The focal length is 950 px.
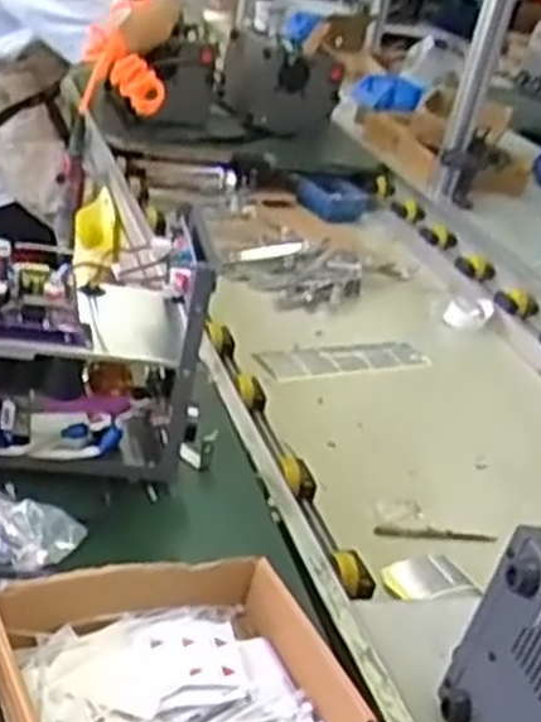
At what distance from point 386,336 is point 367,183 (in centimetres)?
66.4

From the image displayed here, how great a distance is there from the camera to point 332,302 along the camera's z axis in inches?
65.45

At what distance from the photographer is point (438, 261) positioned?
189.2cm

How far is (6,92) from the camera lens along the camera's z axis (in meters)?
2.042

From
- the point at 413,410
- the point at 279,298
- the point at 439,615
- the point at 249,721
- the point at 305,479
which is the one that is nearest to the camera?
the point at 249,721

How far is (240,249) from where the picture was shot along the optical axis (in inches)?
69.88

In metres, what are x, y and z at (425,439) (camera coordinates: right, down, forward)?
(0.207, 0.108, 1.307)

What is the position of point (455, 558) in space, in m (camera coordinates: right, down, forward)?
(0.197, 0.210, 1.015)

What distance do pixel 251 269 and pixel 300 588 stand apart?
3.309ft

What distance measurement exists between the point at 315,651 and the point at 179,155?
1.693 metres

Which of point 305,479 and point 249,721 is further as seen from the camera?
point 305,479

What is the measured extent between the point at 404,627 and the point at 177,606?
21.7cm

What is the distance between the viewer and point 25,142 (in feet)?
6.804

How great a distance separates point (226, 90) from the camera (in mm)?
2407

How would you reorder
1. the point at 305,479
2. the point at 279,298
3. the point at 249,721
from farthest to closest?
the point at 279,298
the point at 305,479
the point at 249,721

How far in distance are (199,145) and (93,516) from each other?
1.481 m

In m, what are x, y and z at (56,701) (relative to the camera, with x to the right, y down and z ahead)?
(-0.139, 0.221, 0.589)

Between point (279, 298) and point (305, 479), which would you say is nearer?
point (305, 479)

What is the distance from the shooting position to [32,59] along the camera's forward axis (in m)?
2.045

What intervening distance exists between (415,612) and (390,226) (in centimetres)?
131.6

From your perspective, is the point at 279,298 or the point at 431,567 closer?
the point at 431,567

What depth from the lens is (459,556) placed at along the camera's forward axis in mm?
1014

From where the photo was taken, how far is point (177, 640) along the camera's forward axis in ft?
2.196
